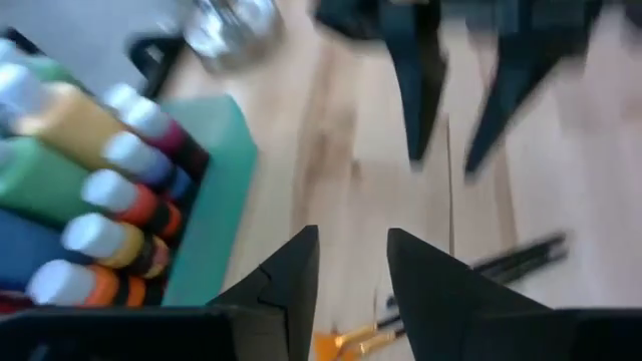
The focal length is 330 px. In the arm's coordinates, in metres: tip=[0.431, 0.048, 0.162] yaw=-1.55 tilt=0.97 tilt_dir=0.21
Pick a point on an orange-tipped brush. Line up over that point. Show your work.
Orange-tipped brush: pixel (331, 342)
Spot straight below the gripper: (393, 325)
Error right in the image ≈ -0.044 m
Error up in the image ≈ -0.009 m
Image right, in the arm's axes = (cos(yaw), sin(yaw)) = (cos(-1.55), sin(-1.55)) = (0.021, -1.000)
Image up, in the arm's axes = (-sin(yaw), cos(yaw)) = (1.000, 0.021)
Move = error right × image right + error up × image up = -0.044 × (0.021, -1.000) + (-0.009) × (1.000, 0.021) = (-0.010, 0.044) m
New position = tip + move = (0.431, 0.048) + (-0.010, 0.044) = (0.421, 0.092) m
Distance to move = √((-0.010)² + 0.044²) = 0.045 m
Lined up before the move (within 0.02 m)? 0.045 ≥ 0.02, so no
